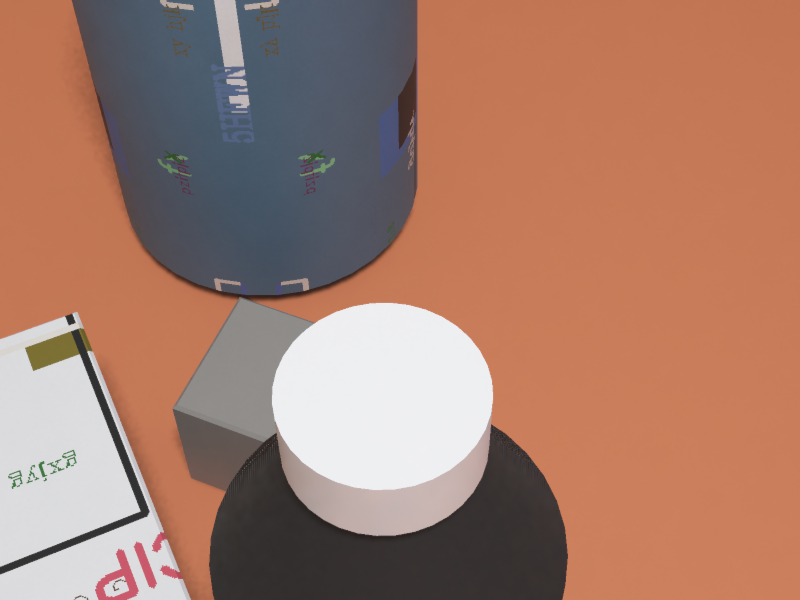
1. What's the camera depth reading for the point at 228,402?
32.8 centimeters
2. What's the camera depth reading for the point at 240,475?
23.0 centimeters
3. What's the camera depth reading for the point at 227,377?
33.3 centimeters
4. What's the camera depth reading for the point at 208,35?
30.6 centimeters
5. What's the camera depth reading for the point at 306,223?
36.2 centimeters
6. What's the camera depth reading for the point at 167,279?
39.4 centimeters
